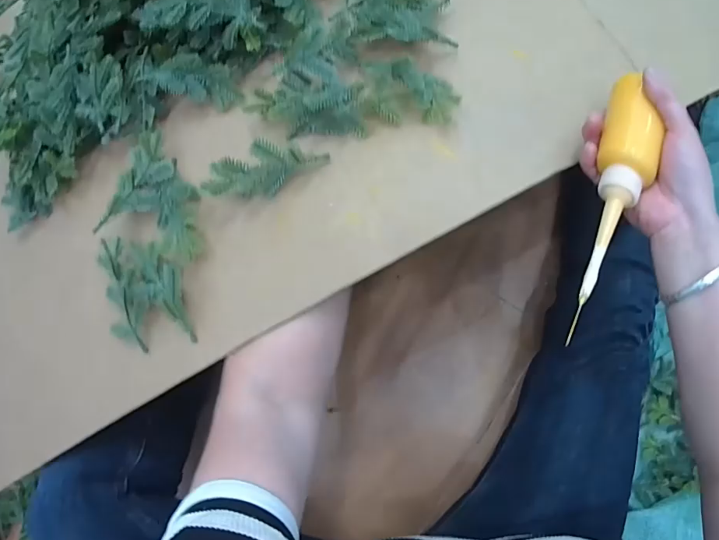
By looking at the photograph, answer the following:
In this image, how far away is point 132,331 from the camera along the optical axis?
1.098 ft

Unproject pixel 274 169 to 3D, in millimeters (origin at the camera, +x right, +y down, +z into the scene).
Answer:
(-61, -71, 333)

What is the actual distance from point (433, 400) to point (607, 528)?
0.26 meters

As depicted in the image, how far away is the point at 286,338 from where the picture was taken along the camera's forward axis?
0.34 m

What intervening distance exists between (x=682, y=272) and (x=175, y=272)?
35.1cm

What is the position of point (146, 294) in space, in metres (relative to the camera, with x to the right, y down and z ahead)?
(-0.159, 0.017, 0.332)

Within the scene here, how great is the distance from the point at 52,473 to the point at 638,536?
0.65 meters

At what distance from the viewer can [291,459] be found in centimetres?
29.1

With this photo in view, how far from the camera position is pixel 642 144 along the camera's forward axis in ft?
0.92

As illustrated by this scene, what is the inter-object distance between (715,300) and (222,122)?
1.296 feet

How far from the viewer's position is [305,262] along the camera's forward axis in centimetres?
34.7

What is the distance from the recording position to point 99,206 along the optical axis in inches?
14.79

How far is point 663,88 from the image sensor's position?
26.6 centimetres

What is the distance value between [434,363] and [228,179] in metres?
0.36

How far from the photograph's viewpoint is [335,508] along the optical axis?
543 mm

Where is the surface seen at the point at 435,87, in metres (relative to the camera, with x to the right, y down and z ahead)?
(0.054, -0.135, 0.334)

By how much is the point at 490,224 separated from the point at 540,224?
7.1 cm

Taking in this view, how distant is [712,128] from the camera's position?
0.54 meters
